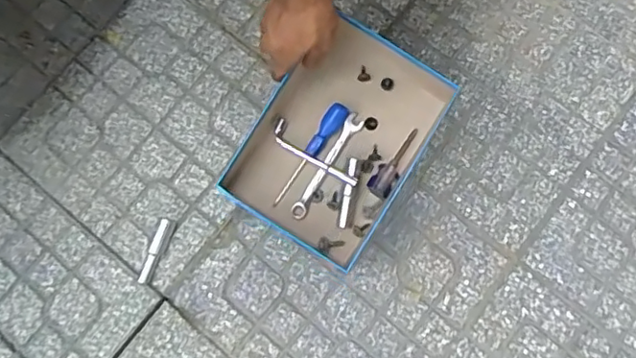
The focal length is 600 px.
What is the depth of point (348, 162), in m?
0.68
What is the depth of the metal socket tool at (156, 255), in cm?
72.7
